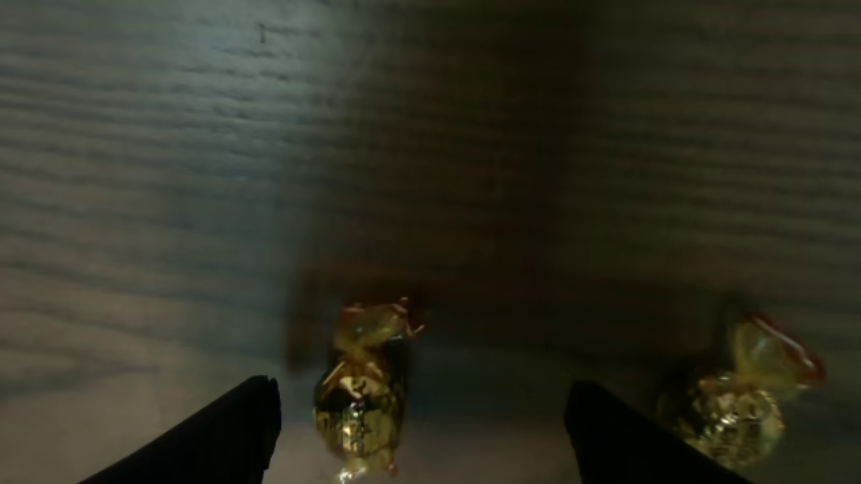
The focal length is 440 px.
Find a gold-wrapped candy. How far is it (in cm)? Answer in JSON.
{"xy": [359, 391], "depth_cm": 9.2}
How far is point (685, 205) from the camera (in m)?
0.092
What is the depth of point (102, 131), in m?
0.085
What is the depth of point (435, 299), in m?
0.099
